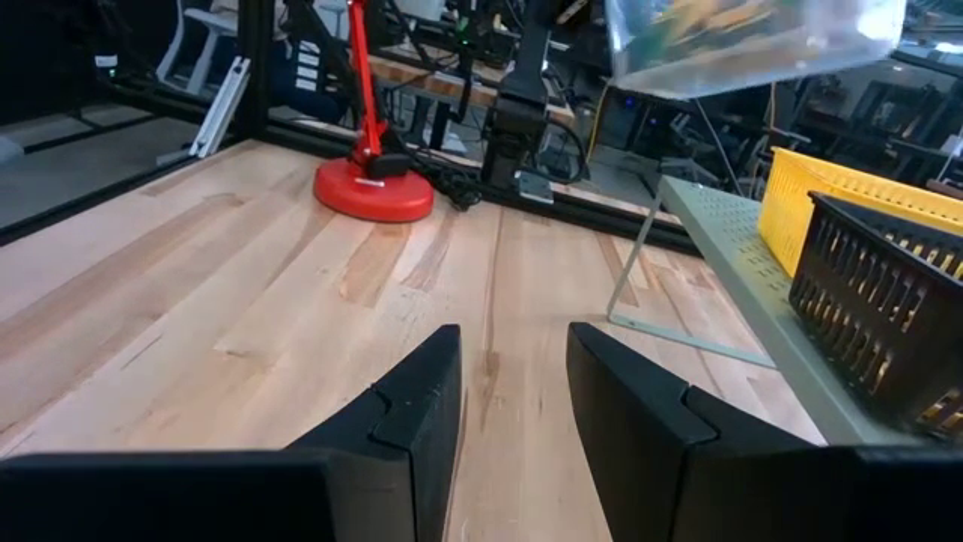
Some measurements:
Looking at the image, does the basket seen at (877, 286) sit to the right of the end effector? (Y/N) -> Y
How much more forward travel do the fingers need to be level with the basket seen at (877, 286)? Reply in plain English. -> Along the gripper's pointing direction, the basket seen at (877, 286) lies ahead of the fingertips by 6.2 cm.
